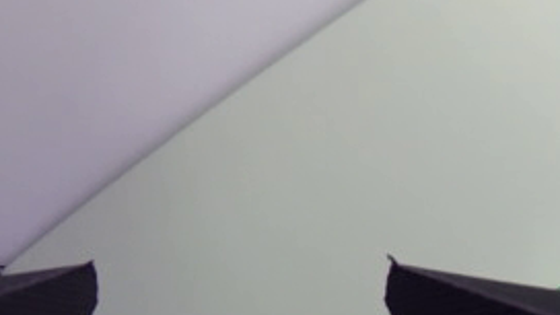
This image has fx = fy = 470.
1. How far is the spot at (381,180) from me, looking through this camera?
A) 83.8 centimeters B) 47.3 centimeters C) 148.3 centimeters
B)
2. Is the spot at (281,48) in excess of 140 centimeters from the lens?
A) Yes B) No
B)
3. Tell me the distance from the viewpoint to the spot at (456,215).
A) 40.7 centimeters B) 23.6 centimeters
A)
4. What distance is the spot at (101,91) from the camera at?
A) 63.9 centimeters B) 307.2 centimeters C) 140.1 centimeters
A)
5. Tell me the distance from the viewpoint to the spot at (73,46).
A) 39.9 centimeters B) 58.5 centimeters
B)
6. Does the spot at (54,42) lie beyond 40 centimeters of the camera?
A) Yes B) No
A)
